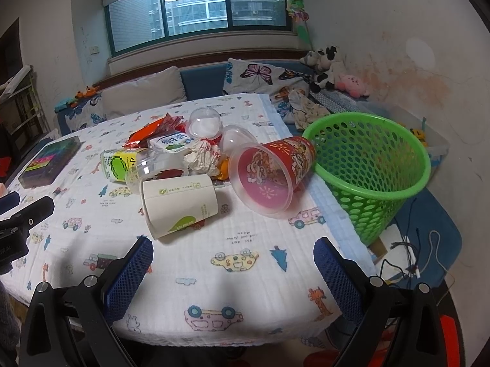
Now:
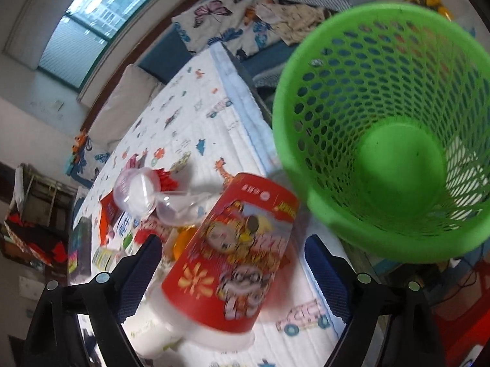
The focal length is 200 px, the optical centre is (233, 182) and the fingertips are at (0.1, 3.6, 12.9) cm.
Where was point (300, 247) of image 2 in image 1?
[308, 185]
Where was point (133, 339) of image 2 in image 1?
[159, 196]
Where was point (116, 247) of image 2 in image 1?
[162, 147]
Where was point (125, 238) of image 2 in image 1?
[170, 145]
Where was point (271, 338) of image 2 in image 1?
[283, 228]
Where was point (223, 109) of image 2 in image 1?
[266, 125]
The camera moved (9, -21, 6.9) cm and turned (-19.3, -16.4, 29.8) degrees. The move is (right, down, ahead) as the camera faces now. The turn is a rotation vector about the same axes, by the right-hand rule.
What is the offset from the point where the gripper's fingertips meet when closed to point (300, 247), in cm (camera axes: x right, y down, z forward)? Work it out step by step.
Match in image 1: (308, 185)
Lens distortion: small
With the camera's turn undone = (308, 185) rotated by (19.3, 16.4, -29.8) degrees = (361, 45)
Shift in y = 45 - 247 = -202 px
Pixels from centre = 45 - 182 = -137 px
Depth = (focal length * move down - pixels from centre * move ahead) / shift = (200 * (-21) - (-137) * 6.9) / (-202) = (-4200 - (-945.3)) / (-202) = -3254.7 / (-202) = 16.1 cm
Right of the camera: about 5.9 cm
Down from the camera: about 5.6 cm
Offset = (right, down, depth) - fingertips = (5.9, 5.6, 16.1) - (0.1, 3.6, 12.9) = (5.8, 2.0, 3.2) cm
Between the fingers? no
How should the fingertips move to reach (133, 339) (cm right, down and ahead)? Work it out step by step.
Match in image 1: (159, 196)
Lens distortion: too large to triangulate
Depth by eye: about 15.3 cm
Right of the camera: about -11.4 cm
Down from the camera: about 17.9 cm
Offset = (right, down, depth) - fingertips = (-11.4, 17.9, 15.3) - (0.1, 3.6, 12.9) = (-11.5, 14.3, 2.4) cm
Between the fingers? no
